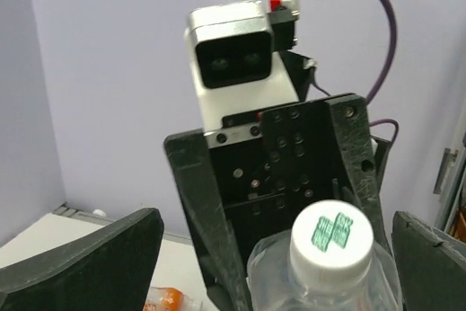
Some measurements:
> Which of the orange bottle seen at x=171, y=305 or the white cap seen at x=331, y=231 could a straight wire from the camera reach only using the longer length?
The orange bottle
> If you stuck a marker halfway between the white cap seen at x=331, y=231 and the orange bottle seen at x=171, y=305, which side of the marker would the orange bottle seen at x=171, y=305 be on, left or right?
Left
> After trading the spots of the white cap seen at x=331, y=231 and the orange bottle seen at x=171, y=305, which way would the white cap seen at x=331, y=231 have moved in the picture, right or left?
Left
